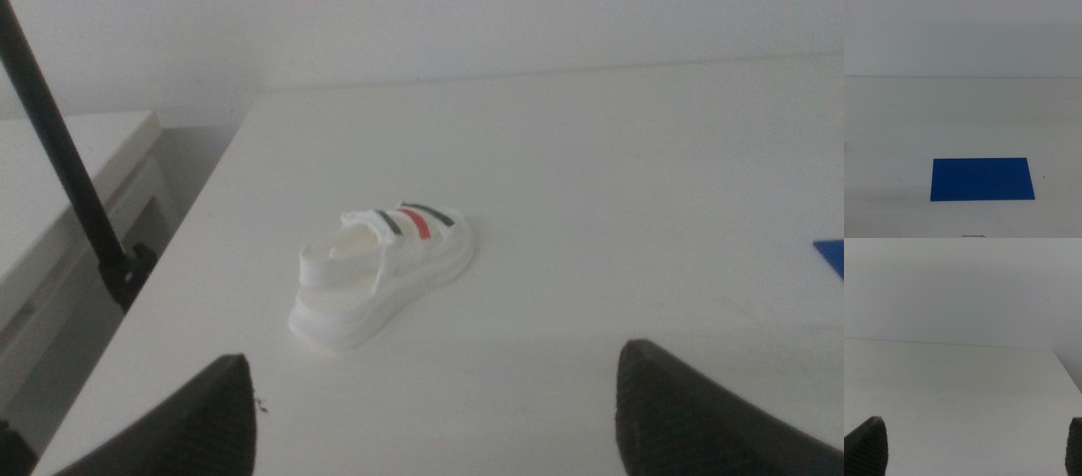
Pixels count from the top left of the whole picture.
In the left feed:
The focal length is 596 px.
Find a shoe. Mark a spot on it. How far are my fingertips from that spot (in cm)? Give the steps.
Where the fingertips would meet: at (441, 394), depth ≈ 11.9 cm
Shoe: at (382, 275), depth ≈ 32.5 cm
Ahead = object depth - fingertip depth = 32.5 - 11.9 = 20.6 cm
Right of the fingertips ≈ -2.5 cm
Down from the fingertips ≈ -1.1 cm
Straight-line distance = √(ahead² + right² + down²) = √(20.6² + (-2.5)² + (-1.1)²) = 20.8 cm
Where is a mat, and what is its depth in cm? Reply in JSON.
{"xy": [832, 255], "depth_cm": 34.3}
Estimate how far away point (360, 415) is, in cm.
28.3
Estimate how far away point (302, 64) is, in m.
0.61
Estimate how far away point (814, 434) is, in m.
0.25
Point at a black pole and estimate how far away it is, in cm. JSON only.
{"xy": [66, 158], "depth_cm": 43.2}
